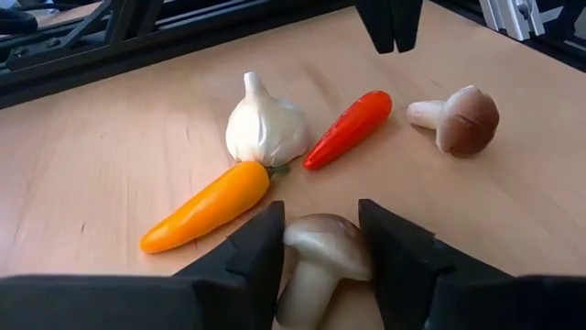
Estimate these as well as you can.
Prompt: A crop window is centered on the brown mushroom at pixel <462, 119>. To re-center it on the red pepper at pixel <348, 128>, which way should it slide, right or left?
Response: left

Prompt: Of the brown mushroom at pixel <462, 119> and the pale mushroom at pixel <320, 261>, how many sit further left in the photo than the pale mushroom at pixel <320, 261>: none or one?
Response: none

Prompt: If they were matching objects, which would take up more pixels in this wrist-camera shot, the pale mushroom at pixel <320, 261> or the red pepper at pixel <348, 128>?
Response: the pale mushroom

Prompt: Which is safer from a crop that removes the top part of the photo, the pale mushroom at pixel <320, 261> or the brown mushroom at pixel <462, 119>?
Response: the pale mushroom

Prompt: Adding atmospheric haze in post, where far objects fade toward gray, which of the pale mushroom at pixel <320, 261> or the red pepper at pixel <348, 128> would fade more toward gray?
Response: the red pepper

